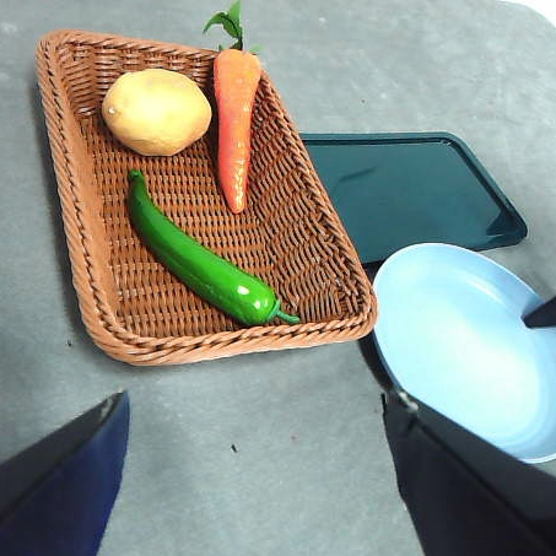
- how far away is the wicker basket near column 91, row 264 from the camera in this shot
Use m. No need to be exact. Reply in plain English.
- The distance between the lens and the wicker basket near column 91, row 264 is 0.33 m.
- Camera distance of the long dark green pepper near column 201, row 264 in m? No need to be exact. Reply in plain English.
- In camera coordinates, the long dark green pepper near column 201, row 264 has a depth of 0.37 m.
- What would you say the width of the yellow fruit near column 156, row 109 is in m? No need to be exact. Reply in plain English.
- The real-world width of the yellow fruit near column 156, row 109 is close to 0.08 m.
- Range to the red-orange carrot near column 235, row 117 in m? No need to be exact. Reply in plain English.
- The red-orange carrot near column 235, row 117 is at a depth of 0.45 m.
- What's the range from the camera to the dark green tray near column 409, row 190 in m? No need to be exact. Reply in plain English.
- The scene depth at the dark green tray near column 409, row 190 is 0.56 m.
